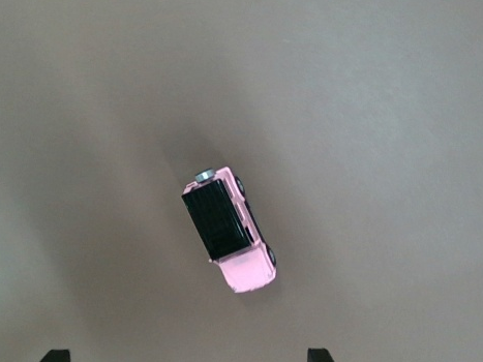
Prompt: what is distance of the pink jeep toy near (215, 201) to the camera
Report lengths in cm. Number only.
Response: 36.6

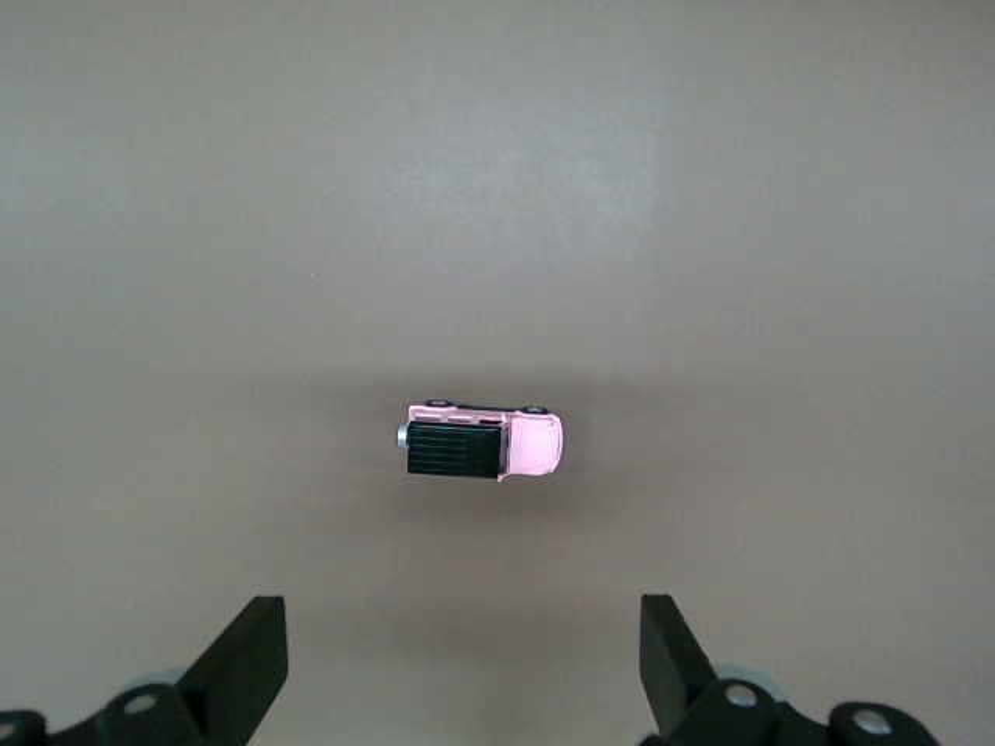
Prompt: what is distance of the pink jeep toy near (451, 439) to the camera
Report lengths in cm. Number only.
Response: 45.4

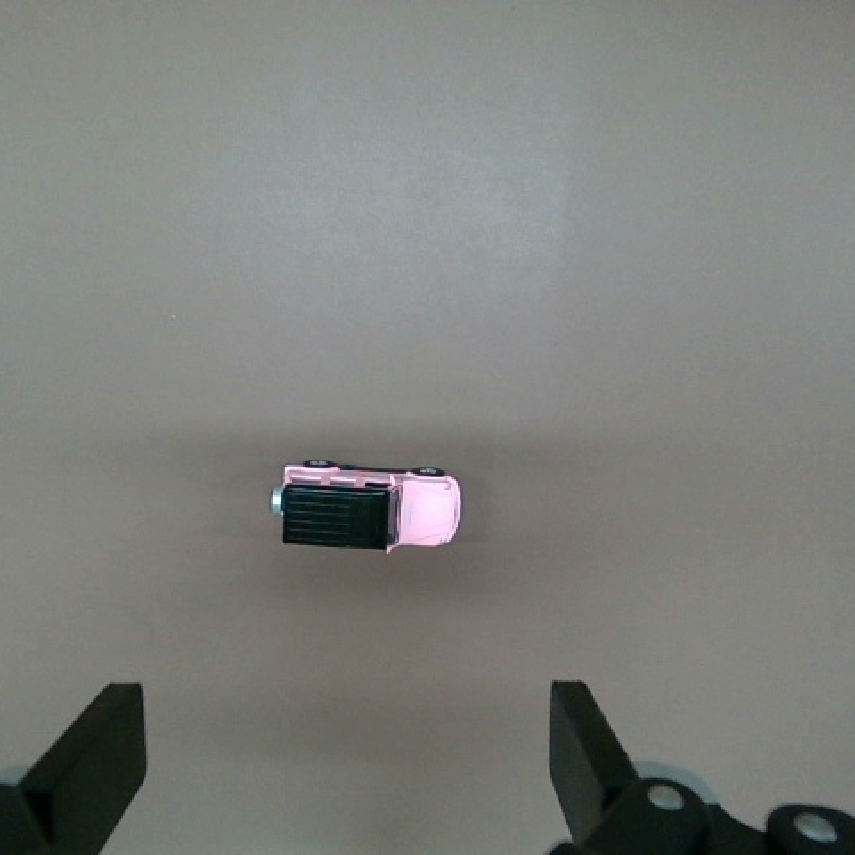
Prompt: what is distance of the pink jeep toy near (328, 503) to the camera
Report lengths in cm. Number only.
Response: 45.4

